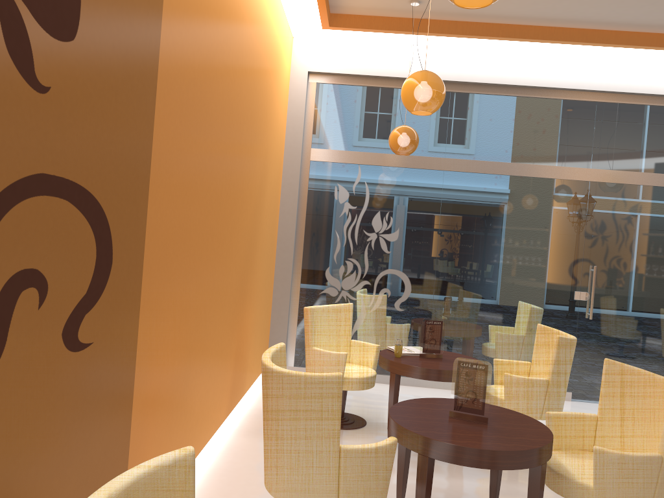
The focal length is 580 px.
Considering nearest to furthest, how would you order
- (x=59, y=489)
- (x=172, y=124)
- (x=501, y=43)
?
1. (x=59, y=489)
2. (x=172, y=124)
3. (x=501, y=43)

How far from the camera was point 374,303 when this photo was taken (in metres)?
6.63

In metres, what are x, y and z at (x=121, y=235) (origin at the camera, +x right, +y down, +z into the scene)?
(-0.85, -0.06, 2.33)

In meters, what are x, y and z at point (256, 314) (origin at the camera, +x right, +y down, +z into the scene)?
(-0.74, 0.64, 5.63)

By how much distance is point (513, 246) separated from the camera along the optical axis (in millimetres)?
6546

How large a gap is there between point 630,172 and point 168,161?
5.54 metres

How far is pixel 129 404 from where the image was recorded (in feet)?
8.40

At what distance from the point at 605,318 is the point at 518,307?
3.22 feet

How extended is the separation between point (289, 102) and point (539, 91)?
283 cm

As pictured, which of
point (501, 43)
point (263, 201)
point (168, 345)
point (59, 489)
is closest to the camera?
point (59, 489)

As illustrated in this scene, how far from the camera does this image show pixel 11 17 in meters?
1.52

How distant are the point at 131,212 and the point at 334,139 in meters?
4.45

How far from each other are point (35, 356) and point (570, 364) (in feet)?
12.9

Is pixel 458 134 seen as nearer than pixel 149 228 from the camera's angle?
No

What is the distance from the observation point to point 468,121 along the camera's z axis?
655cm

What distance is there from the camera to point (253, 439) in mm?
4486

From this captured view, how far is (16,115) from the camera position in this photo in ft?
5.18

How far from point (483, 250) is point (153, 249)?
4.64 meters

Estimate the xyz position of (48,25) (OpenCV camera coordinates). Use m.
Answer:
(-0.84, -0.66, 1.69)

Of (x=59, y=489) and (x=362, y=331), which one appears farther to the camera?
(x=362, y=331)

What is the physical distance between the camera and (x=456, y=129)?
6563mm

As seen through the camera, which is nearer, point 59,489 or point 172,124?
point 59,489

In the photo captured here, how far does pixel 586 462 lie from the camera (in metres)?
3.26
